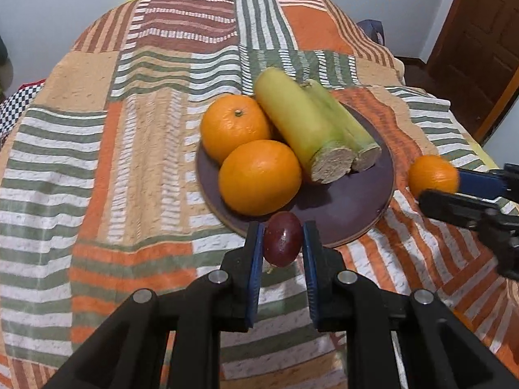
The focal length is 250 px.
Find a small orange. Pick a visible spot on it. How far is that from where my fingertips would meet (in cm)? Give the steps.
Where the fingertips would meet: pixel (284, 230), depth ≈ 13.1 cm
Small orange: pixel (259, 177), depth ≈ 16.9 cm
Forward = object depth - fingertip depth = 16.9 - 13.1 = 3.8 cm
Right of the fingertips ≈ -1.7 cm
Down from the fingertips ≈ -2.7 cm
Distance = √(forward² + right² + down²) = √(3.8² + (-1.7)² + (-2.7)²) = 5.0 cm
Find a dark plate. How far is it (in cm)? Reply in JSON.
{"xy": [346, 207], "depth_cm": 21.4}
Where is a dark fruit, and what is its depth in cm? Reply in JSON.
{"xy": [282, 236], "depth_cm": 11.1}
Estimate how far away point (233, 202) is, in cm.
17.8
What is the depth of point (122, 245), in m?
0.171
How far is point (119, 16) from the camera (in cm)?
31.6
